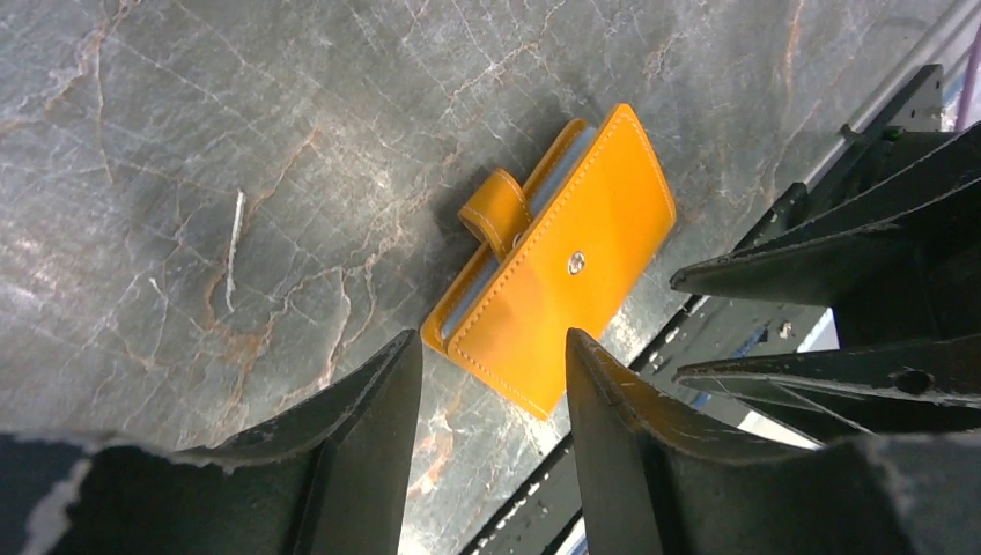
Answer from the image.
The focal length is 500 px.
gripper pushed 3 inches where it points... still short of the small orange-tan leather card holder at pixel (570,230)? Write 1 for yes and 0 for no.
0
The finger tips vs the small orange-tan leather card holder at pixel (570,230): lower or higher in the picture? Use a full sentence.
In the picture, the finger tips appear lower than the small orange-tan leather card holder at pixel (570,230).
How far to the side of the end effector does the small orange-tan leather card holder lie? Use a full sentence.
Relative to the jaws, the side-to-side position of the small orange-tan leather card holder is 1.1 inches right.
